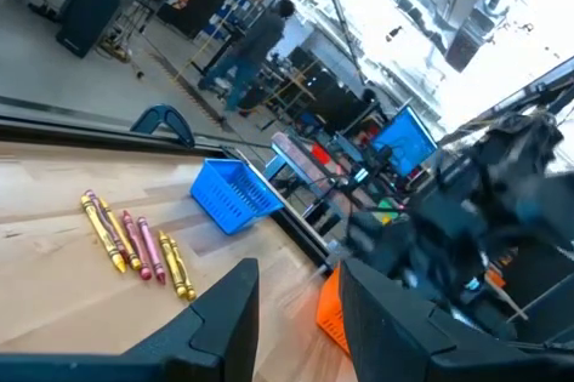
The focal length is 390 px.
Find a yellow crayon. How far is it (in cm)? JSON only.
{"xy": [89, 206], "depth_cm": 37.6}
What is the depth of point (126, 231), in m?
0.399
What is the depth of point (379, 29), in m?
4.123
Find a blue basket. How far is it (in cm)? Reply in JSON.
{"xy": [229, 191], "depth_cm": 54.8}
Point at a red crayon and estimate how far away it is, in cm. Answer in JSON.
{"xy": [146, 273], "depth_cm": 36.8}
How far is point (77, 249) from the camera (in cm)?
33.2
